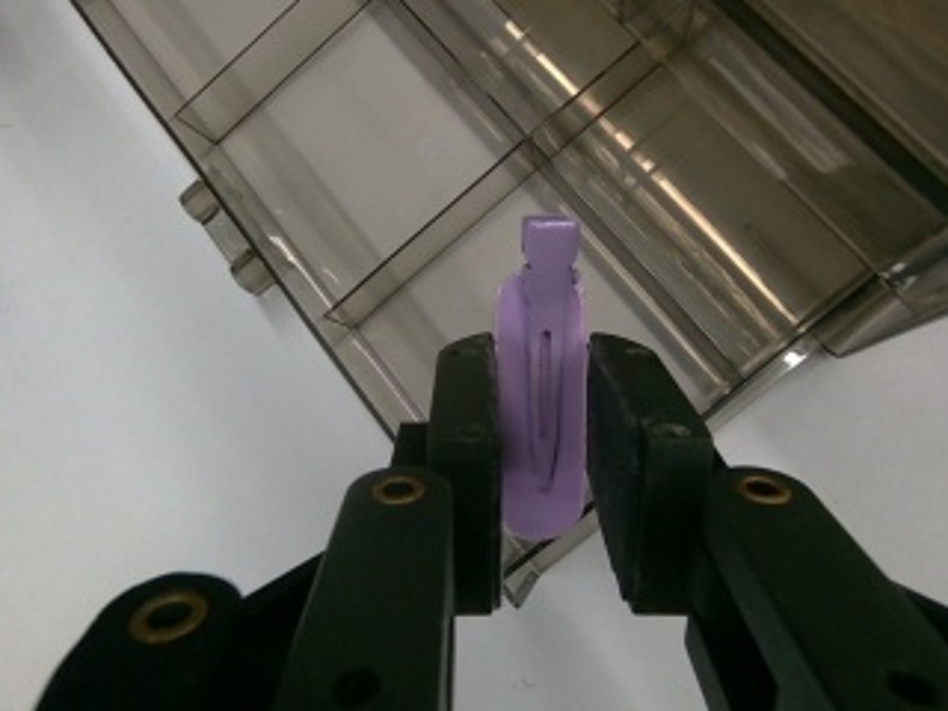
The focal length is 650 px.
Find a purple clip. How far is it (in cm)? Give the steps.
Location: (540, 342)
Edge pixels: (540, 217), (540, 537)
Apparent size = 537 - 217 = 320 px
Actual size: about 4.4 cm
Depth = focal length * actual size / apparent size = 650 * 4.4 / 320 = 8.9 cm
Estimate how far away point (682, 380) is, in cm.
15.3
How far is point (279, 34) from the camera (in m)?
0.187
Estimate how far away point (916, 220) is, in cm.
9.6
